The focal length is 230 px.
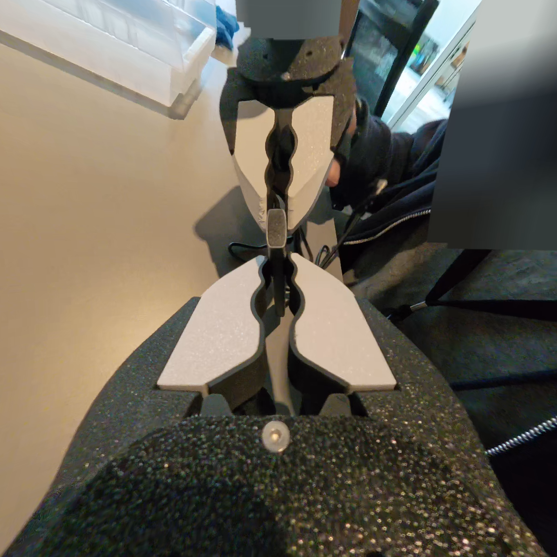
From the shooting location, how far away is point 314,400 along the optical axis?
0.07 m

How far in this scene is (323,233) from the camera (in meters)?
0.32

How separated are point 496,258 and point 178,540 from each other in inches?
9.47

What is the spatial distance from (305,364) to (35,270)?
0.21m

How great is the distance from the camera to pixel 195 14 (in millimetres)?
375

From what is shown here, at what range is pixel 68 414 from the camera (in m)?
0.14

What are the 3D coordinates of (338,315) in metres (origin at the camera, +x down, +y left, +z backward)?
(0.013, -0.022, -0.085)

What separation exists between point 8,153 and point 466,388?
412 millimetres

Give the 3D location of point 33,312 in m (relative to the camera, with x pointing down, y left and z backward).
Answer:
(0.023, 0.161, -0.154)

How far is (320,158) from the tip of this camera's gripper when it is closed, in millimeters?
68

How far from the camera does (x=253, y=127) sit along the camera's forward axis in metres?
0.15

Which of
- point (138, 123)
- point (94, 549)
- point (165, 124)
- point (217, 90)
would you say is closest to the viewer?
point (94, 549)

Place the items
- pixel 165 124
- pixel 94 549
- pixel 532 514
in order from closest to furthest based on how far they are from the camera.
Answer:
pixel 94 549 < pixel 532 514 < pixel 165 124

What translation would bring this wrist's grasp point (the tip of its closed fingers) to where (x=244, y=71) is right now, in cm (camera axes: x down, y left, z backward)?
(-13.0, 2.2, -1.7)

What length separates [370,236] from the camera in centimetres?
27.3

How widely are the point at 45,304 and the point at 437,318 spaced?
0.30 metres

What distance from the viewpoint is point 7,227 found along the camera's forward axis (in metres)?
0.17

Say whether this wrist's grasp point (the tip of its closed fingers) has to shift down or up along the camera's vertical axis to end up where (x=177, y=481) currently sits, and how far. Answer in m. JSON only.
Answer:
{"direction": "down", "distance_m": 0.049}

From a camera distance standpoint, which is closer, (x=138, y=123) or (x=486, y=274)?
(x=486, y=274)

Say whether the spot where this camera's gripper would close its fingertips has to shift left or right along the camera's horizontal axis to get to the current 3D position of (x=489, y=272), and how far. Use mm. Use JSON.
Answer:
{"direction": "right", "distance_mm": 164}

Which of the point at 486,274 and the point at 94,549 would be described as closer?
the point at 94,549

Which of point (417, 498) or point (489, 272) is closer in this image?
point (417, 498)

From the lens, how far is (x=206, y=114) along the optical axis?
351 mm

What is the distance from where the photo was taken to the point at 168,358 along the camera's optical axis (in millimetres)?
69

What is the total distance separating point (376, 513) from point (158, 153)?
1.099 ft

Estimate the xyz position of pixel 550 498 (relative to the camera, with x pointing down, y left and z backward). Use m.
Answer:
(0.121, -0.149, -0.128)

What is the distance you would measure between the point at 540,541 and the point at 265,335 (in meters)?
0.20
